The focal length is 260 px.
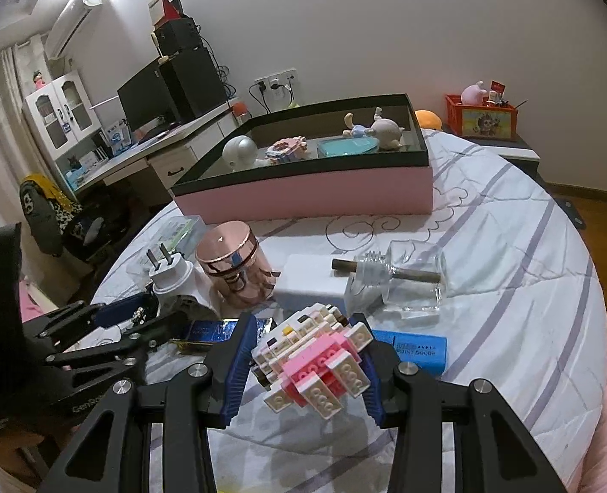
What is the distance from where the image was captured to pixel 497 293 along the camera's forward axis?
0.435 ft

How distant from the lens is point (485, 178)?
0.218 metres

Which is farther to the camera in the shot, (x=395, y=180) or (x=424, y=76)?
(x=424, y=76)

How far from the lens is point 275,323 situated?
0.173 metres

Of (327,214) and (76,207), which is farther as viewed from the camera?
(76,207)

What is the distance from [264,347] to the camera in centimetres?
9.6

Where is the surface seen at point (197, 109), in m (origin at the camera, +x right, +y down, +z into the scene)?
(-0.512, -0.670, 1.085)

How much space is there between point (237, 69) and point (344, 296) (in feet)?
4.897

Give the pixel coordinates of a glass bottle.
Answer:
(395, 282)

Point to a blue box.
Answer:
(412, 351)

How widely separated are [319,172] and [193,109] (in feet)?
3.850

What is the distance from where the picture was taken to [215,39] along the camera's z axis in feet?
3.473

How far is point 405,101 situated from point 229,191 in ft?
0.949

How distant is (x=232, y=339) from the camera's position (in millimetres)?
94

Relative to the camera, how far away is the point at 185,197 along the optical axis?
11.01 inches

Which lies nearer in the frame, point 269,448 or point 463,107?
point 269,448

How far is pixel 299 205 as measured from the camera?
24.6 centimetres

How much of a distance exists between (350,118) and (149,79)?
1519mm

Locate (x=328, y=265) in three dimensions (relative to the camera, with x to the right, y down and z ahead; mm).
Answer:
(17, 12, 173)
